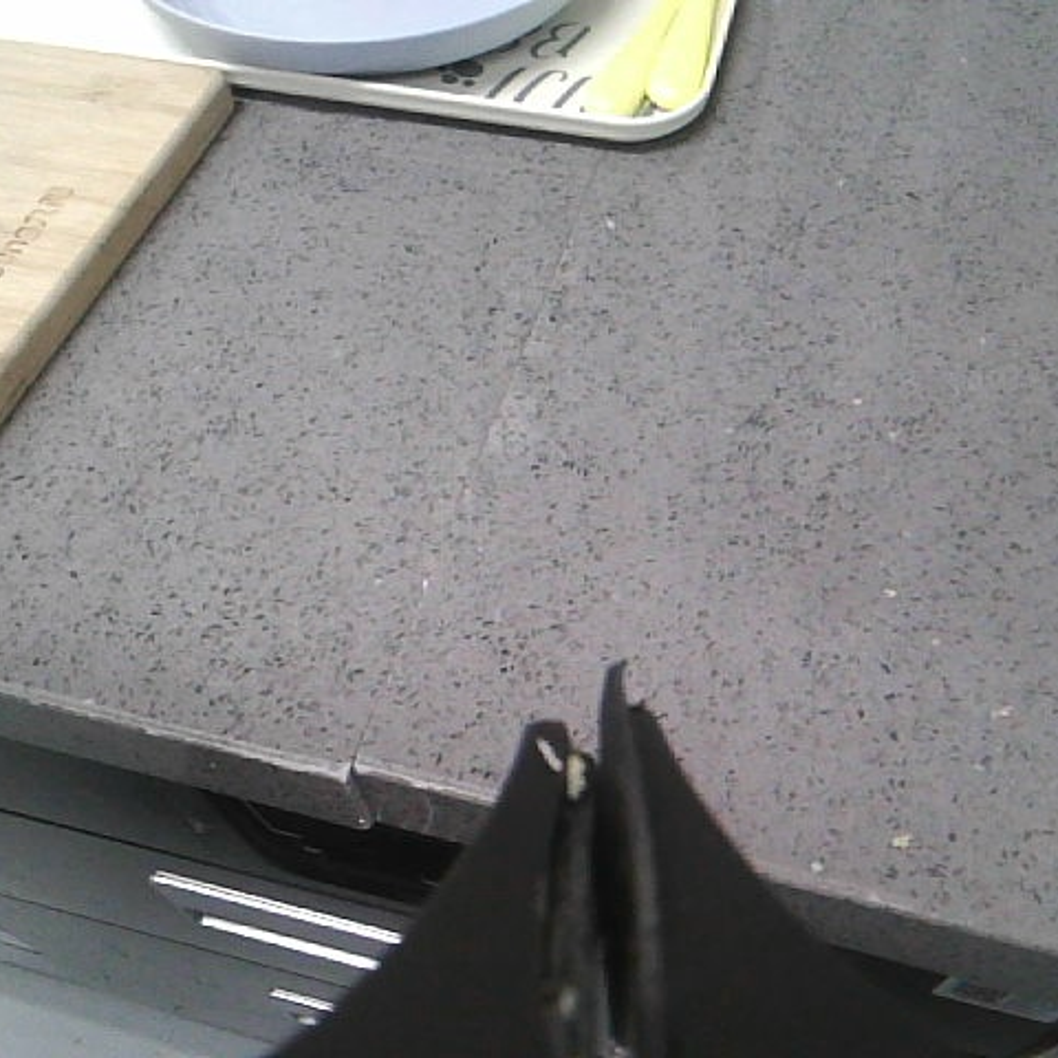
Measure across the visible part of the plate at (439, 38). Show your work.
Physical size ≈ 14.0 cm
Edges: (179, 37), (519, 37)
Size in the image = 519 − 179 = 340 px
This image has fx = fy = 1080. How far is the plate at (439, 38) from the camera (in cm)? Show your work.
Depth = focal length × physical size / size in the image = 1080 × 14.0 / 340 = 44.5 cm
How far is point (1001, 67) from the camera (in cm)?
47.4
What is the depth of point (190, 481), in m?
0.341
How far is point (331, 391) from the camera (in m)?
0.363
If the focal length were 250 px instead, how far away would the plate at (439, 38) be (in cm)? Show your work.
Depth = focal length × physical size / size in the image = 250 × 14.0 / 340 = 10.3 cm
